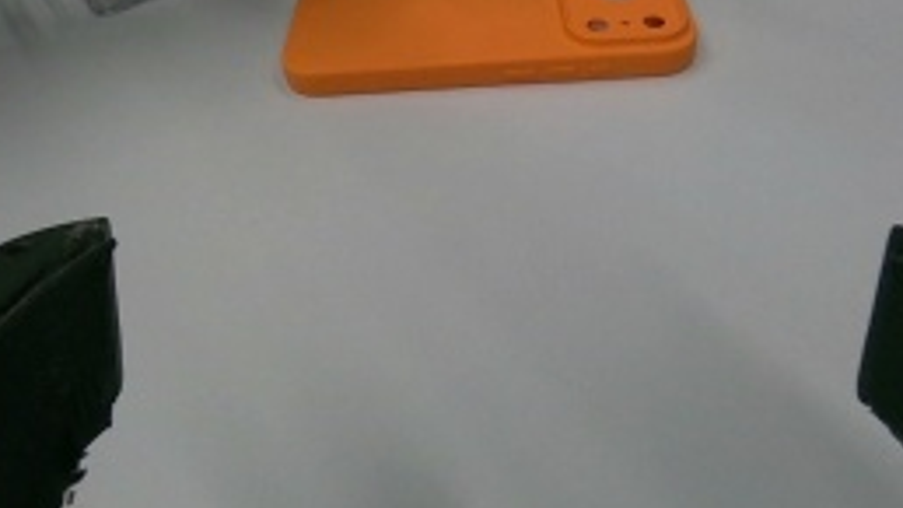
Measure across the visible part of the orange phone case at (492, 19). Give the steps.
Physical size: about 15.1 cm
Opposite edges: (289, 31), (688, 8)
Size in pixels = sqrt((688 - 289)^2 + (31 - 8)^2) = 400 px
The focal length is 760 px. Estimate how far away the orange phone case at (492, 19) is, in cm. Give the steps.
Depth = focal length * physical size / size in pixels = 760 * 15.1 / 400 = 28.7 cm
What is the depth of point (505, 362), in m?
0.20
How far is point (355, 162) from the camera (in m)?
0.26
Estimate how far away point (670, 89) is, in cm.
26.6
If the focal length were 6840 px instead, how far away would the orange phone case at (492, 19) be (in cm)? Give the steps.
Depth = focal length * physical size / size in pixels = 6840 * 15.1 / 400 = 258.2 cm
